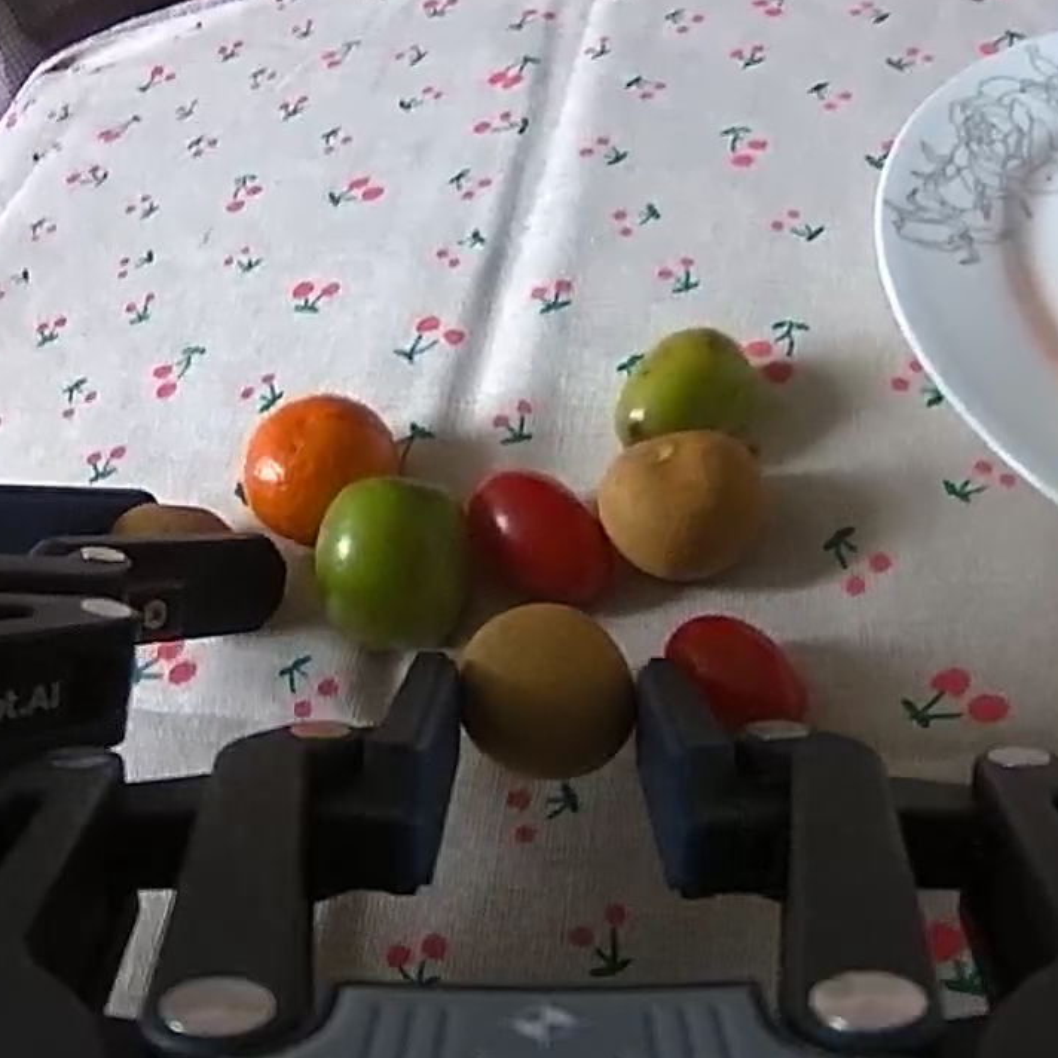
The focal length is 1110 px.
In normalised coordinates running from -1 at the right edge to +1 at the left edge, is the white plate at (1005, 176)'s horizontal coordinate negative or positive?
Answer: negative
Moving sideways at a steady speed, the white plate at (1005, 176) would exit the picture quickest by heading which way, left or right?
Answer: right
